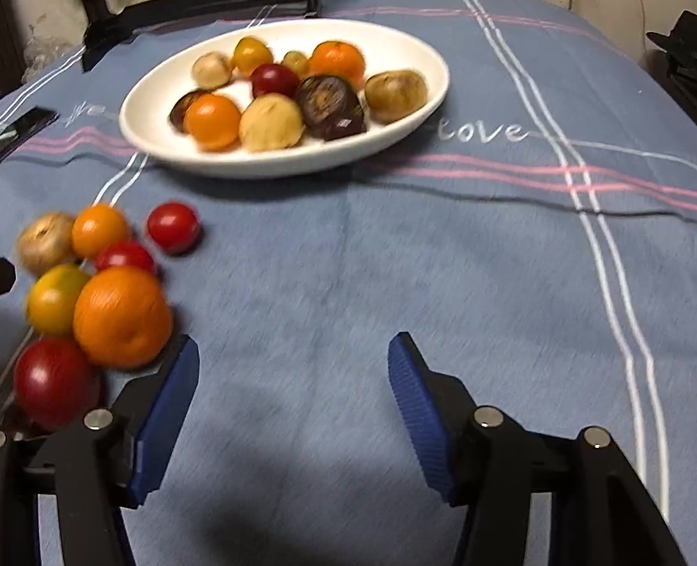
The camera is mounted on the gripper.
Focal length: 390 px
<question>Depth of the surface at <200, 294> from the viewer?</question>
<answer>7 in.</answer>
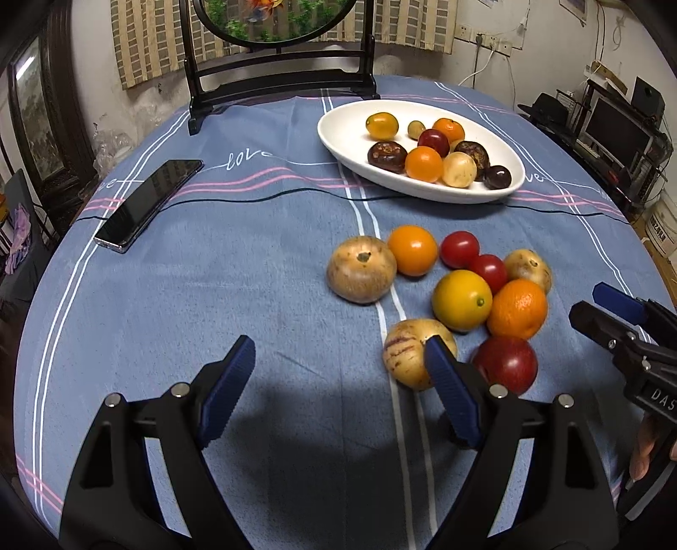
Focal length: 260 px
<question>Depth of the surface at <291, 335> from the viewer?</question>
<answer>6 in.</answer>
